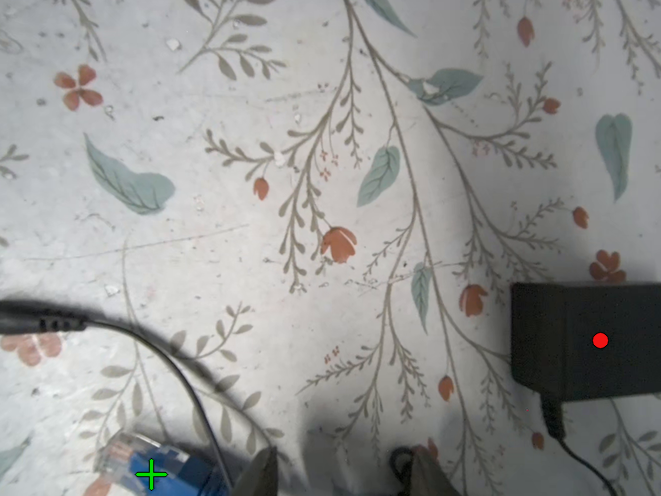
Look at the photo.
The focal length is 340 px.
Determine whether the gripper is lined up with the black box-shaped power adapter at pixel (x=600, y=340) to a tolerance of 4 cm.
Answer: Nope.
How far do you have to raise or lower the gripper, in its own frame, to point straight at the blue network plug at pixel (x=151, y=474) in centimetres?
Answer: 0.6 cm down.
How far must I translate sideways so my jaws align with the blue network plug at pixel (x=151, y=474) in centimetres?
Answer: 5.5 cm to the left.
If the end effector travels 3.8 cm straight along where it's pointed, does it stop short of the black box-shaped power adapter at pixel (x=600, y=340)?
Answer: Nope.
